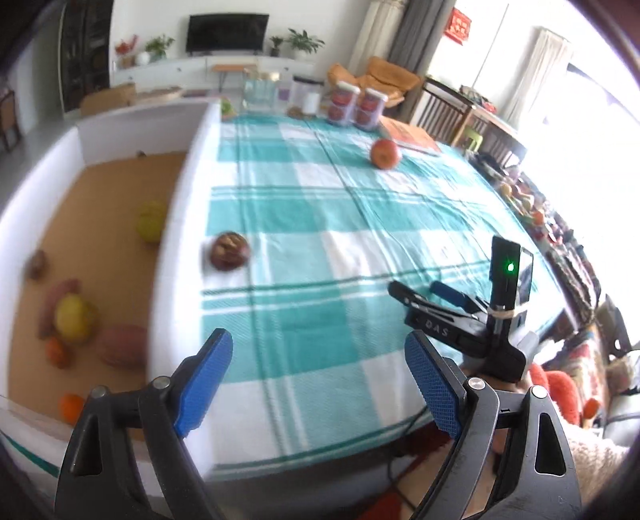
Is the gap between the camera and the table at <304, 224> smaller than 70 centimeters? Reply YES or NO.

YES

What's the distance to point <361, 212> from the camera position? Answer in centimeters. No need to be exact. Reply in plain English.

Point <361, 212> appears at a camera distance of 38 centimeters.

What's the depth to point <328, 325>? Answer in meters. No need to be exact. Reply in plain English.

The camera is separated from point <328, 325> by 0.25 meters.

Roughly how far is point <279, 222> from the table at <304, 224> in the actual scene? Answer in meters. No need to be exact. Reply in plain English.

Between point <279, 222> and the table at <304, 224>, the distance is 0.03 meters.

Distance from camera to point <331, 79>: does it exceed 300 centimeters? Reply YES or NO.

NO

